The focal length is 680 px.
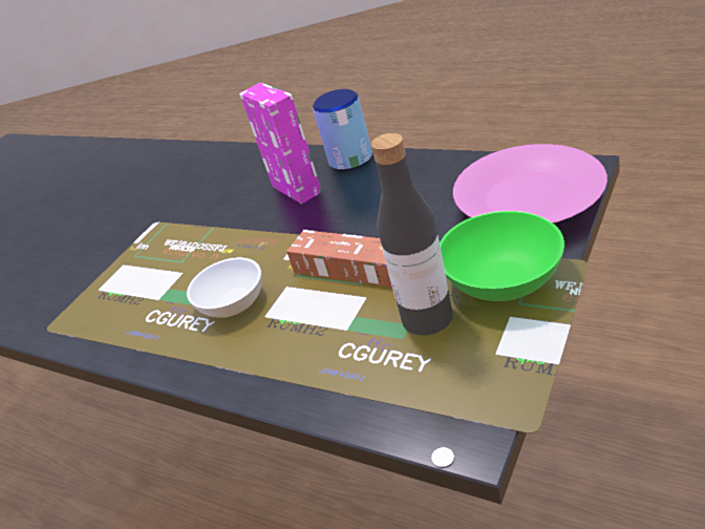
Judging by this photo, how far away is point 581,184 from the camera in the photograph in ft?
2.949

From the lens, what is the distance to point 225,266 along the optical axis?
906 millimetres

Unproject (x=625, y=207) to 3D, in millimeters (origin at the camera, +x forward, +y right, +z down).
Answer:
(1869, 754, -158)

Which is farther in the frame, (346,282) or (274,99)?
(274,99)

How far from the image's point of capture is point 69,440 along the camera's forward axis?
5.479 ft

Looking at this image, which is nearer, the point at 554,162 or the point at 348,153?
the point at 554,162

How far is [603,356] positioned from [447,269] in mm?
844

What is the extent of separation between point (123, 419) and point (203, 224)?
0.831 m

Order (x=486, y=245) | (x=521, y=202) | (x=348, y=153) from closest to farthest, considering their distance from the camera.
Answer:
1. (x=486, y=245)
2. (x=521, y=202)
3. (x=348, y=153)

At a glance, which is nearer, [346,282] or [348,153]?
[346,282]

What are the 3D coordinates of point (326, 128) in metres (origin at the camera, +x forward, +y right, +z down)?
(1.051, -0.040, -0.211)

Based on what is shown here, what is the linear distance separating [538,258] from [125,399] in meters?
1.286

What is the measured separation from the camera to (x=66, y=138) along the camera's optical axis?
4.936ft

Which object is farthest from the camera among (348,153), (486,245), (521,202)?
(348,153)

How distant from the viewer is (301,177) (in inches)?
40.37

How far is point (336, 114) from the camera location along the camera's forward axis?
3.383 ft

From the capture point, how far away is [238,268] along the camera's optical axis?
0.905 metres

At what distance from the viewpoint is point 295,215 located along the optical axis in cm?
102.4

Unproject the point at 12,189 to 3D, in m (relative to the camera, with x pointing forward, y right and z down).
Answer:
(1.353, -0.680, -0.150)

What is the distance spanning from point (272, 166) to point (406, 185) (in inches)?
17.52

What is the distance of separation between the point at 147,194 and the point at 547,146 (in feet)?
2.232

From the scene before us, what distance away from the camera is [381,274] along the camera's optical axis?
2.725ft

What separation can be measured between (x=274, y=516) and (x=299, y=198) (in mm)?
693
